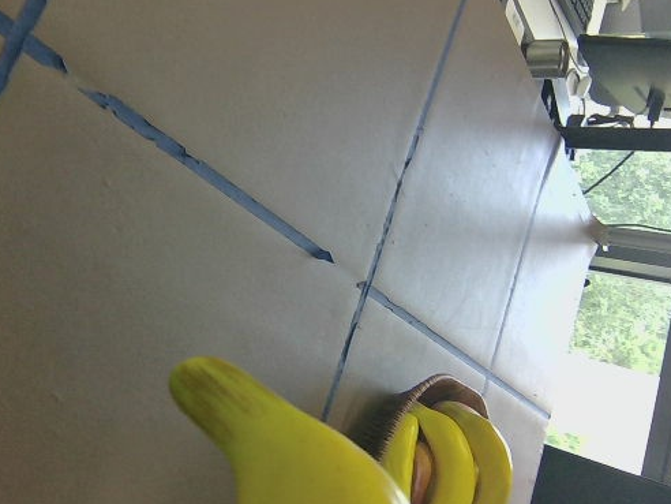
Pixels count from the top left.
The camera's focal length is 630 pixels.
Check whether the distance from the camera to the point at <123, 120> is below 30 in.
yep

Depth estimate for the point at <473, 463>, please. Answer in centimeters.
~68.1 cm

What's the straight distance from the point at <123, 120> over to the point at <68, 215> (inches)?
~2.5 in

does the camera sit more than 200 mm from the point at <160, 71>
yep

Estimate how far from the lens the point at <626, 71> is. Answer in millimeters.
~1034 mm

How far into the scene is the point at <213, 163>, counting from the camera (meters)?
~0.431 m

